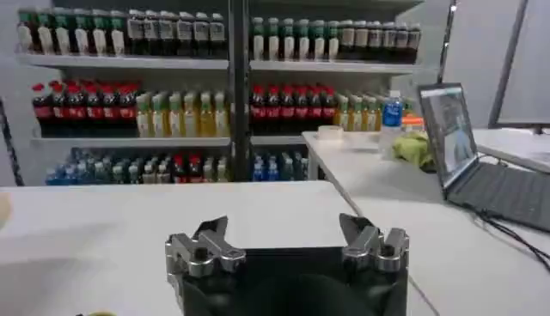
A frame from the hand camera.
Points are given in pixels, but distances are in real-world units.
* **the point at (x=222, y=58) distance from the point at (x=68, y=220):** 1.042 m
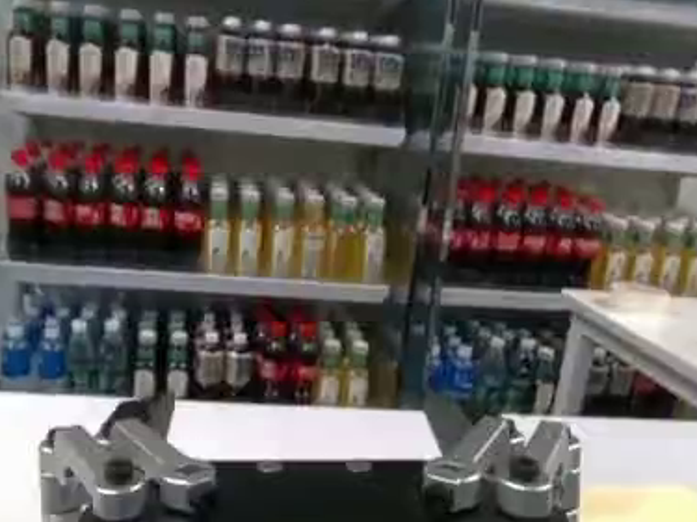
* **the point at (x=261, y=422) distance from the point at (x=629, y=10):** 1.442 m
